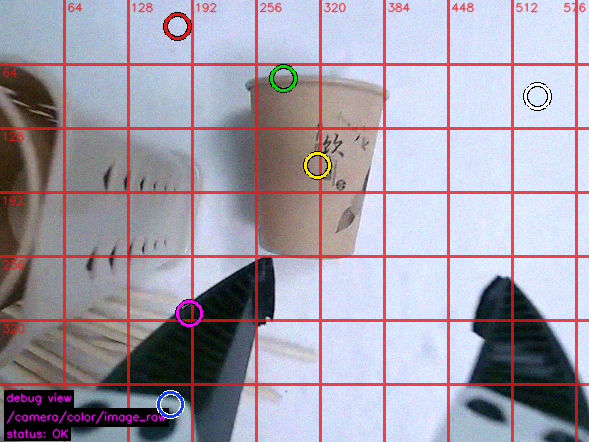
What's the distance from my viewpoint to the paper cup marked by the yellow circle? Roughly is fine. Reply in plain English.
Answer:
Somewhere near 20 centimetres.
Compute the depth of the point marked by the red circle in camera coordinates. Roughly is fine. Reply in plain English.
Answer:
About 25 centimetres.
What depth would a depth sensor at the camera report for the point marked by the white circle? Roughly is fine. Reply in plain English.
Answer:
I'd estimate 25 centimetres.
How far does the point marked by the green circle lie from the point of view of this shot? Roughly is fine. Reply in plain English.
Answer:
Looks like 18 centimetres.
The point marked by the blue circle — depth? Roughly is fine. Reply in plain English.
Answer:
That's 7 centimetres.
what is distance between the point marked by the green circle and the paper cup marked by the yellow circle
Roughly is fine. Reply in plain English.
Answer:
The distance is about 4 centimetres.
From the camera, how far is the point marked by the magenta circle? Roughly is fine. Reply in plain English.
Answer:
10 centimetres, roughly.
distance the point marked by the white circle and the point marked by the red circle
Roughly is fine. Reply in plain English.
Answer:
Roughly 22 centimetres.
